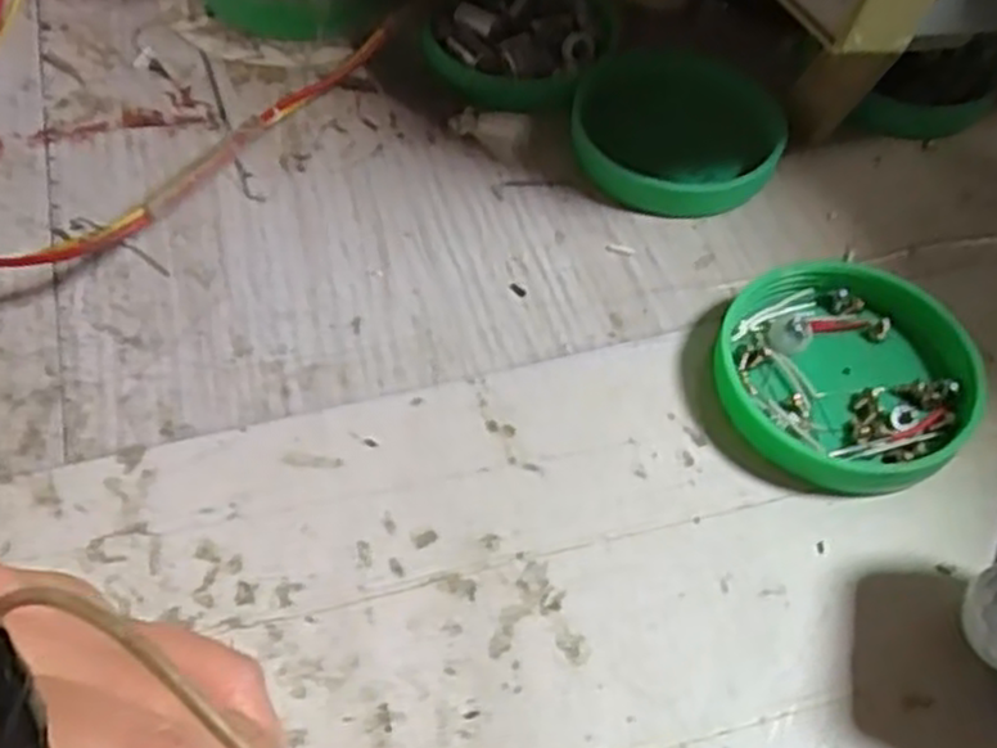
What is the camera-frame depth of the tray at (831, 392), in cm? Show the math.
Opposite edges: (712, 377), (985, 377)
True size parallel to the image plane ≈ 7.1 cm
Apparent size = 985 - 712 = 273 px
Focal length ≈ 950 px
Distance = focal length × true size / apparent size = 950 × 7.1 / 273 = 24.7 cm
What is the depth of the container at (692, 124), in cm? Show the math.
Opposite edges: (571, 134), (787, 134)
True size parallel to the image plane ≈ 6.7 cm
Apparent size = 787 - 571 = 216 px
Distance = focal length × true size / apparent size = 950 × 6.7 / 216 = 29.5 cm
